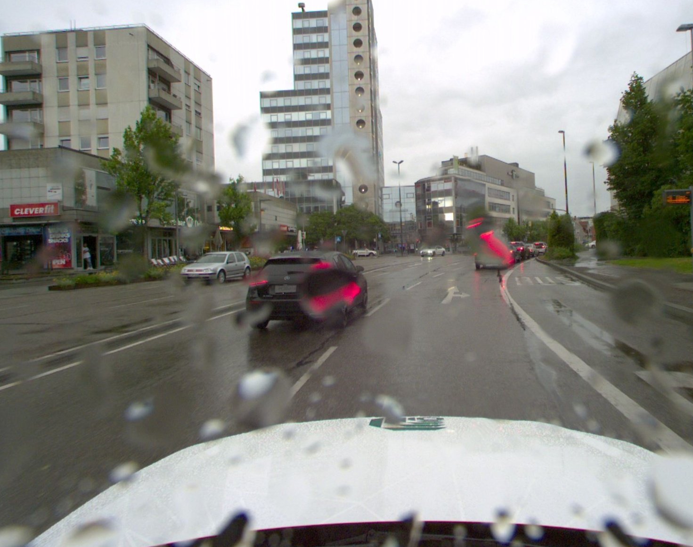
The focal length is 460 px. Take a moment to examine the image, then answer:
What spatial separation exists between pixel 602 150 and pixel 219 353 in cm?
3234

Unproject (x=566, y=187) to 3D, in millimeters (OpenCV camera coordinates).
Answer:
(22311, -8486, 43091)

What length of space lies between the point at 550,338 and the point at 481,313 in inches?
102

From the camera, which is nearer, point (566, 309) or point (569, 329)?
point (569, 329)

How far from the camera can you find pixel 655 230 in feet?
89.9

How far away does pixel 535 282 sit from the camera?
1559 centimetres

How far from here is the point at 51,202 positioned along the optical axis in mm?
30283

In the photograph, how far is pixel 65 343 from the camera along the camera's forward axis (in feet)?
26.8

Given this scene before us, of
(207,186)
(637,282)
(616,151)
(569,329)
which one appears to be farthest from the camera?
(207,186)

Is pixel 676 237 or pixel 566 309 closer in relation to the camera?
pixel 566 309

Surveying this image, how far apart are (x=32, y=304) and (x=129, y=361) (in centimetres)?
1016

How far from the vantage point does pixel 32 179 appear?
101ft

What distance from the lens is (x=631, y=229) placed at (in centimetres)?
3227

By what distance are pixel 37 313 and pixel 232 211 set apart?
33.6 meters

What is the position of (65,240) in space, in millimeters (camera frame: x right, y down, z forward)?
(-17584, -2188, 31500)

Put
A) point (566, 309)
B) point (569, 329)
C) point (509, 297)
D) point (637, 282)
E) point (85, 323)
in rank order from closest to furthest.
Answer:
point (569, 329)
point (566, 309)
point (85, 323)
point (509, 297)
point (637, 282)

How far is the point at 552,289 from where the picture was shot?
13.2 m

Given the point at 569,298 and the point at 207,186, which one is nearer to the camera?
the point at 569,298

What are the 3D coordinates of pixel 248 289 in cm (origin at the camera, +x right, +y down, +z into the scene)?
(-154, 25, 785)

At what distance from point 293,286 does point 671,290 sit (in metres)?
9.54

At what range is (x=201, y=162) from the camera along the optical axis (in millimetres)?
57611

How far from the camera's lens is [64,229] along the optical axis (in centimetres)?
3143

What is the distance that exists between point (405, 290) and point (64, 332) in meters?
8.65
